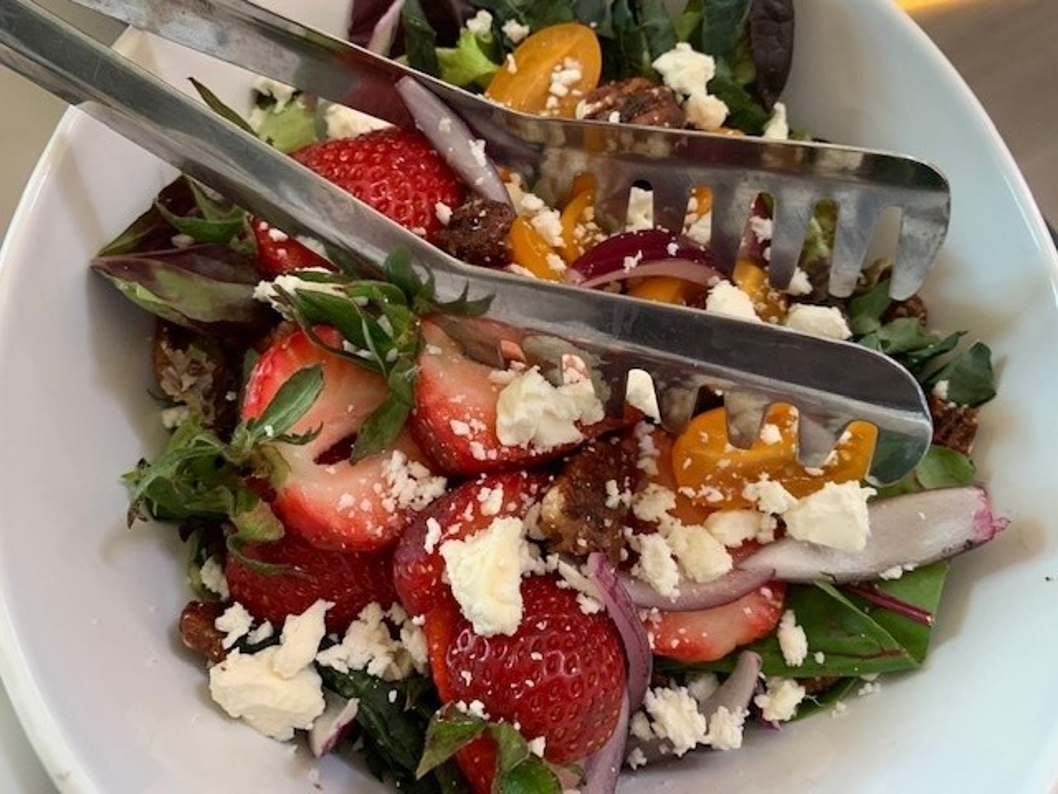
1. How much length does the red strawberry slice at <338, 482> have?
3.9 centimetres
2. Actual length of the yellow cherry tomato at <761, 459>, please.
3.4 centimetres
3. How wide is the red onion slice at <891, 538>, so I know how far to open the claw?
1.2 centimetres
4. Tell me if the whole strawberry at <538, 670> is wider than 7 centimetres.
No
